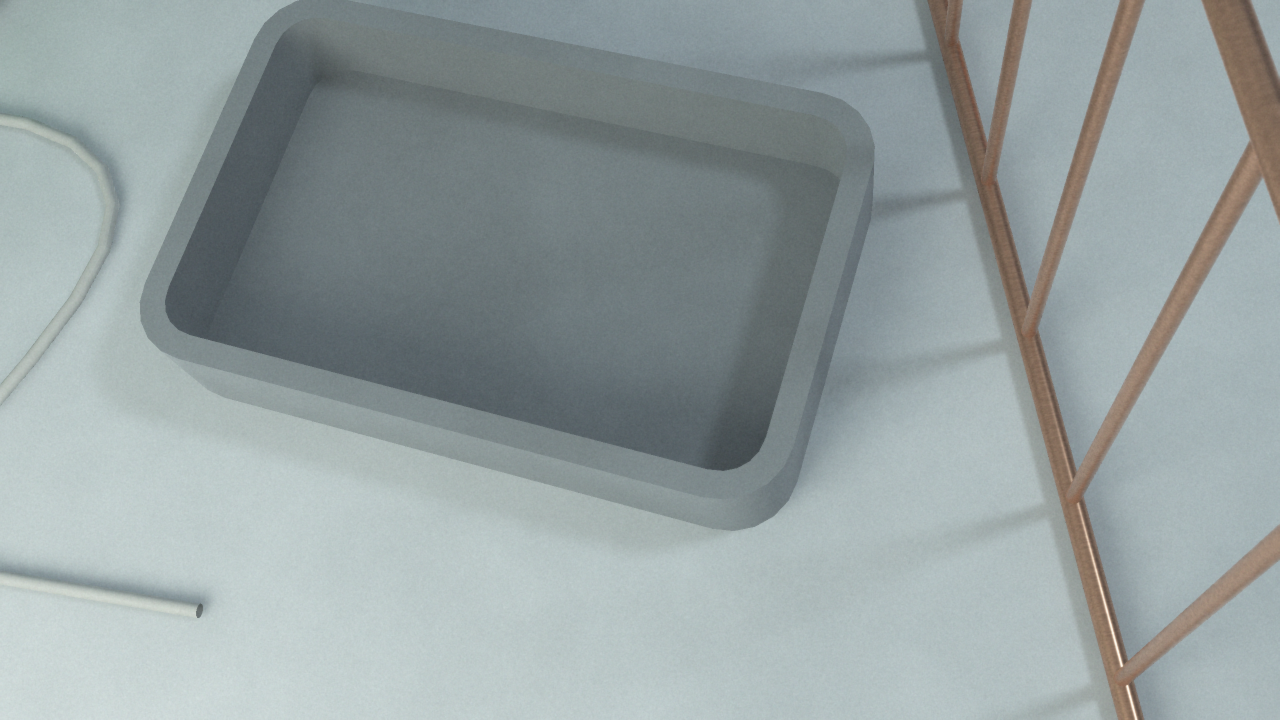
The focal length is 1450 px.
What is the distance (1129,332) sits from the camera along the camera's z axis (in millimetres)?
383

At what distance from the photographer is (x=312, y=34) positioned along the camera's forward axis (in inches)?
16.66

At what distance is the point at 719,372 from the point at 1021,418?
0.080m

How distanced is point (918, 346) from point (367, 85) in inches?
7.21

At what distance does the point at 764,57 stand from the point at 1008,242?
9.3cm

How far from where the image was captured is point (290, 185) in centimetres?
43.0

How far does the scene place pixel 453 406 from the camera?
1.204 ft

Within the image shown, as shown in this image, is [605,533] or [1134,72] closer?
[605,533]

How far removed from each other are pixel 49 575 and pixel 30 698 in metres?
0.033

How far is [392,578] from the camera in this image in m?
0.385

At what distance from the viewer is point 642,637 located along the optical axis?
37.1 cm

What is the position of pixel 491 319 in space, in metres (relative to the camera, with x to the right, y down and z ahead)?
(-0.042, -0.011, 0.405)

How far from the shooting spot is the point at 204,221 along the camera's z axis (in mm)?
400

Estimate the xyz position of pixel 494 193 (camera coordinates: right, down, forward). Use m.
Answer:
(-0.042, -0.048, 0.420)

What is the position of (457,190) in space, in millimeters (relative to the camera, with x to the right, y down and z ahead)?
(-53, -49, 422)

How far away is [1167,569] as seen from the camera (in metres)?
0.360

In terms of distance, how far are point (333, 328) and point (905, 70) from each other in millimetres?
180

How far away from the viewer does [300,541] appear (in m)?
0.393

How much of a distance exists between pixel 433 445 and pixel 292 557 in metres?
0.049
